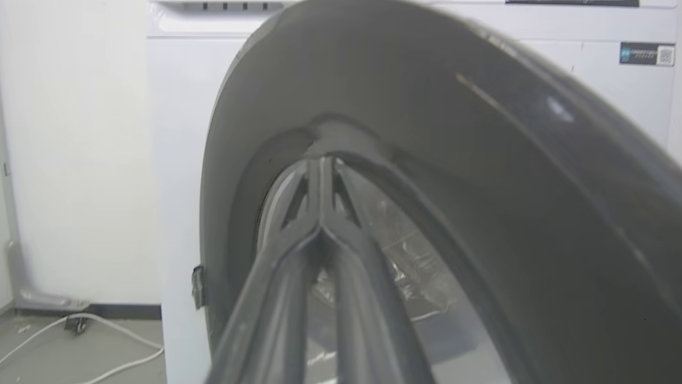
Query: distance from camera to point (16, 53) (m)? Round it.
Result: Around 0.91m.
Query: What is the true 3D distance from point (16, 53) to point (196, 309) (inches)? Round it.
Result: That's roughly 37in.
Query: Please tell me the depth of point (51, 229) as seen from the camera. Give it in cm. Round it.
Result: Maybe 106cm.
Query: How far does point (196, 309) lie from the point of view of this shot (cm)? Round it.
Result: Roughly 47cm from the viewpoint.
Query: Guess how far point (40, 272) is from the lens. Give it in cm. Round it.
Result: 110cm or so.
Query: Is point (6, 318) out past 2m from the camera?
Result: no
